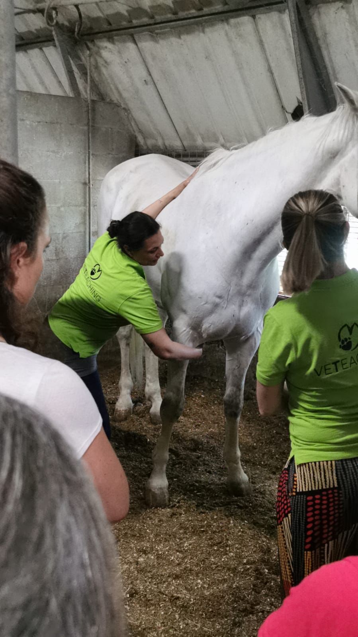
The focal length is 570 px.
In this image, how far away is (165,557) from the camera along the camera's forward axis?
7.63ft

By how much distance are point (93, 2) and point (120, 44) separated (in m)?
0.37

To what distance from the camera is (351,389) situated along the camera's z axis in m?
1.44

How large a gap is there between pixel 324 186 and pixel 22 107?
9.42 ft

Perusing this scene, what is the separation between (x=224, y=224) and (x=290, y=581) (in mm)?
1416

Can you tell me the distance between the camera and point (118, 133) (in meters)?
4.60

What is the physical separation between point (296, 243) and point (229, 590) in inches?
56.2

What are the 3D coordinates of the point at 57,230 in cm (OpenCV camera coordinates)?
(-95, -69, 445)

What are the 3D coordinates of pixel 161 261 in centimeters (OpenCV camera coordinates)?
(-9, -28, 277)

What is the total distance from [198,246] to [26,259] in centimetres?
149

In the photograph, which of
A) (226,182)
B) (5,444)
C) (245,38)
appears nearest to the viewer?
(5,444)

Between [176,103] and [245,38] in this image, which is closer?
[245,38]

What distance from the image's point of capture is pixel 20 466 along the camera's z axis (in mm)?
390

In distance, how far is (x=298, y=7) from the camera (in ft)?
9.70

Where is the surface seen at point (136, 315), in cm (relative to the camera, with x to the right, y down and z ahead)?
(-16, -1, 217)

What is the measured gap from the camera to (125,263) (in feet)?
7.30

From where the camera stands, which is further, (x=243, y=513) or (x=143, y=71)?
(x=143, y=71)

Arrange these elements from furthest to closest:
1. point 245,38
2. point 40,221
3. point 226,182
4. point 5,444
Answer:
point 245,38
point 226,182
point 40,221
point 5,444

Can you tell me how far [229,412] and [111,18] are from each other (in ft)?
9.38

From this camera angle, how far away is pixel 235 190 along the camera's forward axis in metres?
2.36

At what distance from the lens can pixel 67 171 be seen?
14.5 feet

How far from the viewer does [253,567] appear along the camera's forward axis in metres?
2.26

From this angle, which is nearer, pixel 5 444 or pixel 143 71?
pixel 5 444
